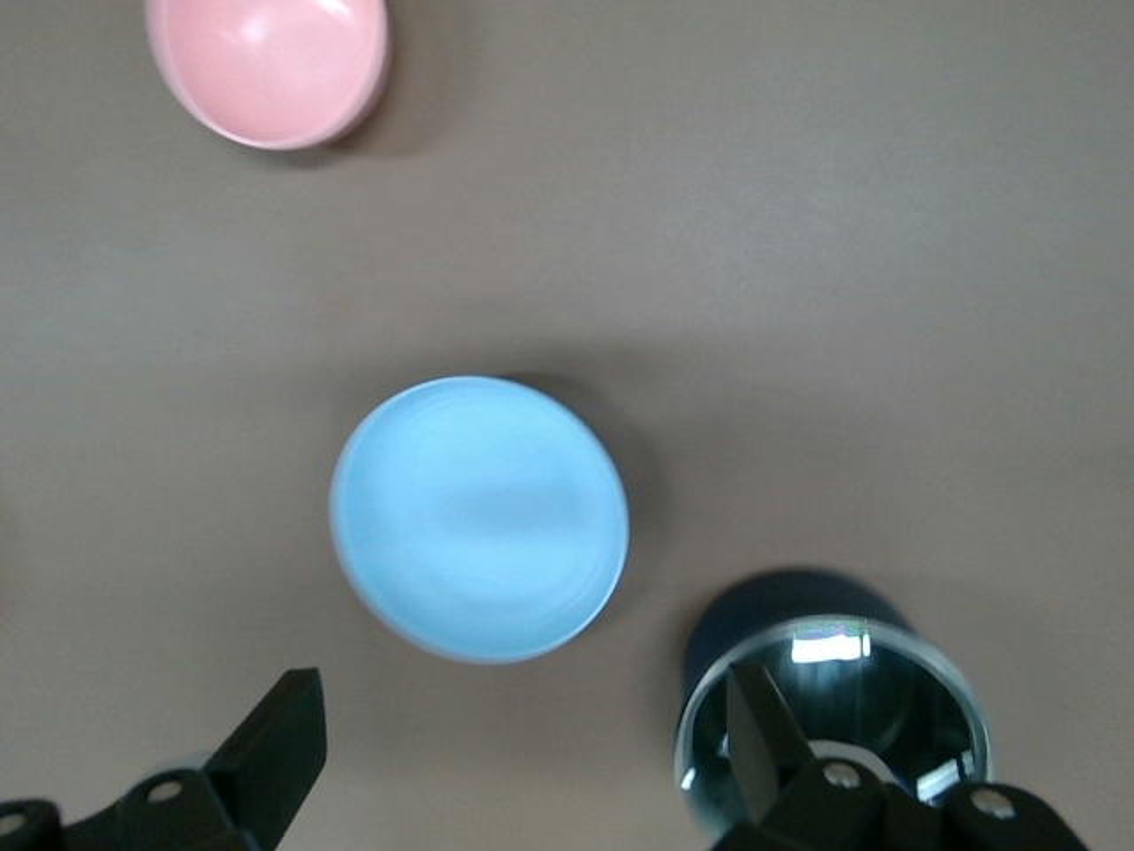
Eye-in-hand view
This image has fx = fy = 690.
Which side should I shove the pink plate @ (280, 75) from, right or left, so it slides out of the frame across the more distant side edge?
Left
If you counted objects on each side of the photo's vertical midline, which side's count, left or right, would include the pink plate @ (280, 75)?
Left
